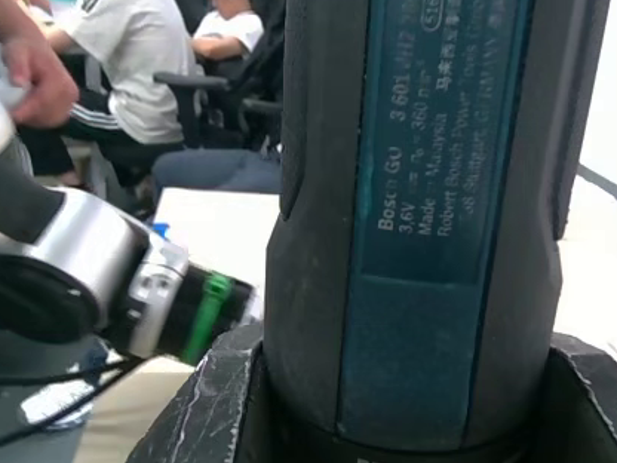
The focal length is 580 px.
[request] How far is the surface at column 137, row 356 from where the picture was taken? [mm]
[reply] Roughly 312 mm from the viewpoint.
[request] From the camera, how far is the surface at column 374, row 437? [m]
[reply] The camera is 0.067 m from the surface at column 374, row 437.
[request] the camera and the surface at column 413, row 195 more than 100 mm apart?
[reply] No.
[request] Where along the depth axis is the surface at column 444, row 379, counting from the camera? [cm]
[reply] About 6.4 cm.
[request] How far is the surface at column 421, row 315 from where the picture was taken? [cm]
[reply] That's 6.2 cm.
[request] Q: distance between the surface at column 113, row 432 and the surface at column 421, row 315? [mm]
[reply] Looks like 307 mm.
